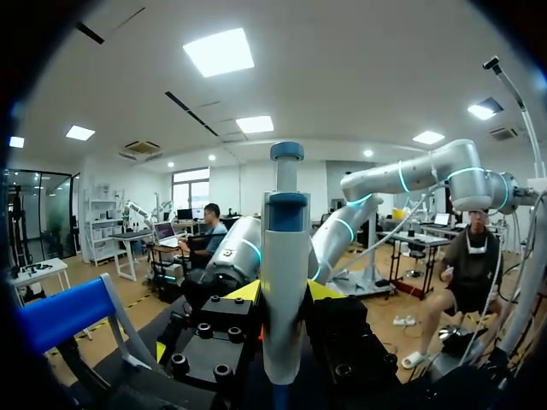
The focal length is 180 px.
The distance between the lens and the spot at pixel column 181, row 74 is 1.313 metres.
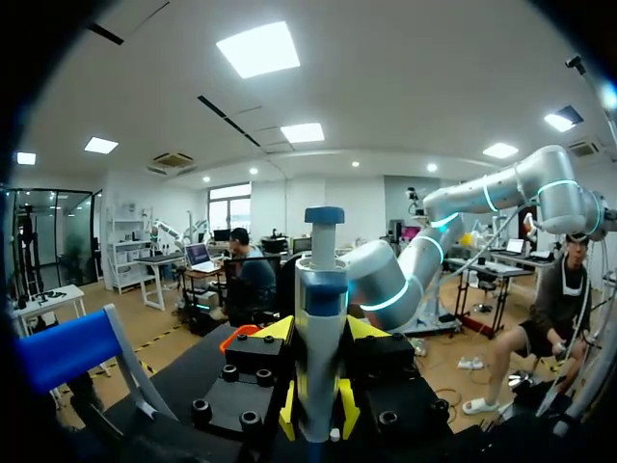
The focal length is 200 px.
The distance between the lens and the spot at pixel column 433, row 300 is 2.094 metres.
